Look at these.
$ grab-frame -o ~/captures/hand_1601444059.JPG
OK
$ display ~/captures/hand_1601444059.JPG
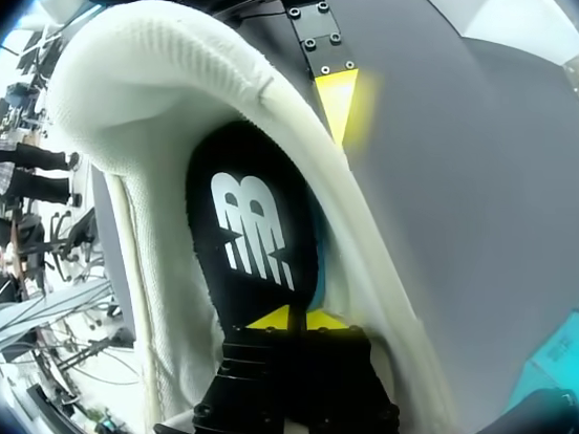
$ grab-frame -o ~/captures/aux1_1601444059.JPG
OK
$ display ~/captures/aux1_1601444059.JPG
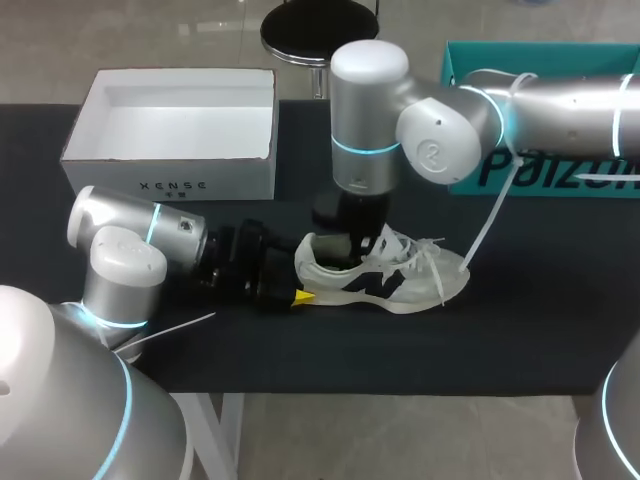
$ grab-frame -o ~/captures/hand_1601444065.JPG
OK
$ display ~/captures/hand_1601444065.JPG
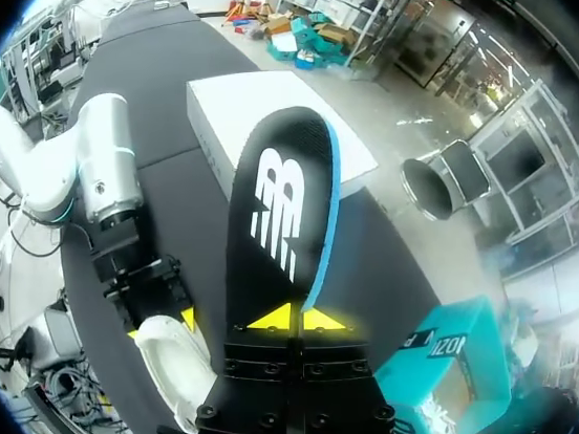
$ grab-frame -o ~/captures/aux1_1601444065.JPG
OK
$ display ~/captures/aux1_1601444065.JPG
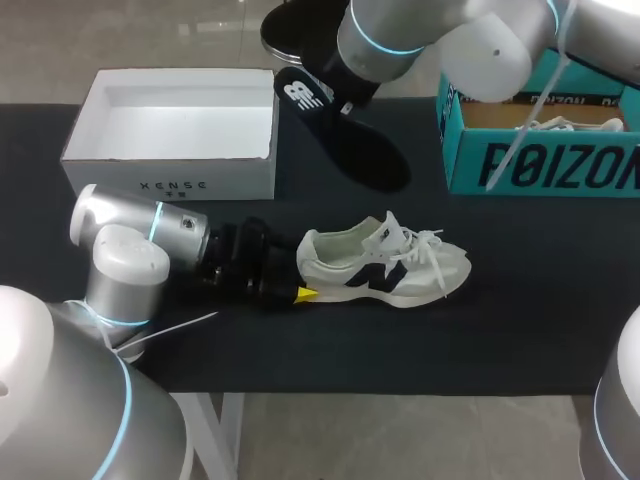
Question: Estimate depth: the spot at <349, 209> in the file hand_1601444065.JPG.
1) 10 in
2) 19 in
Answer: 2

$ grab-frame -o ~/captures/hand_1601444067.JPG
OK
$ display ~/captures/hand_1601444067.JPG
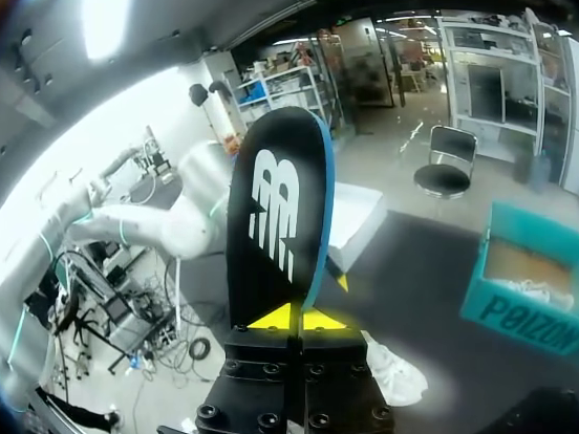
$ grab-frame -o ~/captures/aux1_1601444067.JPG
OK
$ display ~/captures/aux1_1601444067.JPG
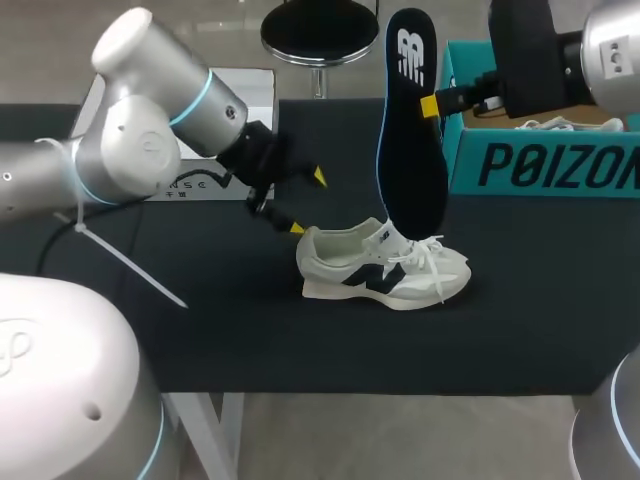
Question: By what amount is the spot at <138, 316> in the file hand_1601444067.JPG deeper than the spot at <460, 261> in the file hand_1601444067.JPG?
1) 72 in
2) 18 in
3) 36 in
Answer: 3

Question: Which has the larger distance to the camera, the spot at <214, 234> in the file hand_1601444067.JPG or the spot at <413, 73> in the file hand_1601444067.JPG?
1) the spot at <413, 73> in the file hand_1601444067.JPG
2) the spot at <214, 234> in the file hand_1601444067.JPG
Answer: 1

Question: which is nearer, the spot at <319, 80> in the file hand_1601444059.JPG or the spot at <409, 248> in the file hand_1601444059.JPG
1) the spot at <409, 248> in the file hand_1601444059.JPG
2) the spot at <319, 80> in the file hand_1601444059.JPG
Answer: 2

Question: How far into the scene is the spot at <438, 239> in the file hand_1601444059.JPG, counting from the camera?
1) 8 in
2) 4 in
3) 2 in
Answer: 2

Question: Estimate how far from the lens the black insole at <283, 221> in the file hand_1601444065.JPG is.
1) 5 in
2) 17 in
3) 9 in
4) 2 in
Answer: 1

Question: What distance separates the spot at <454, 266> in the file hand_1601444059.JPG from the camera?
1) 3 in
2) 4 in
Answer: 2

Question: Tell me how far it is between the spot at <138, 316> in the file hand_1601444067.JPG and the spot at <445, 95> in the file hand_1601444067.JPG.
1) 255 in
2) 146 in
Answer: 1

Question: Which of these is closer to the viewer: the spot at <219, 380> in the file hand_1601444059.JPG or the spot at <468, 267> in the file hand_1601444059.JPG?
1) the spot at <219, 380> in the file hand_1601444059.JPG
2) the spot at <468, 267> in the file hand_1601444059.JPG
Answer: 1

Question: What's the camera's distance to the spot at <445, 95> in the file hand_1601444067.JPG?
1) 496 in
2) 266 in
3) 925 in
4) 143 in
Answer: 4

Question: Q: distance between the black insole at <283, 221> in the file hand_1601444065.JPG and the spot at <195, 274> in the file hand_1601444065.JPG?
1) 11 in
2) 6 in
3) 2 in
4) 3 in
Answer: 1

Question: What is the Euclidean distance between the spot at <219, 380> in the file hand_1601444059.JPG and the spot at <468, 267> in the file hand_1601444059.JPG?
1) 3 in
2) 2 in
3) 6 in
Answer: 3

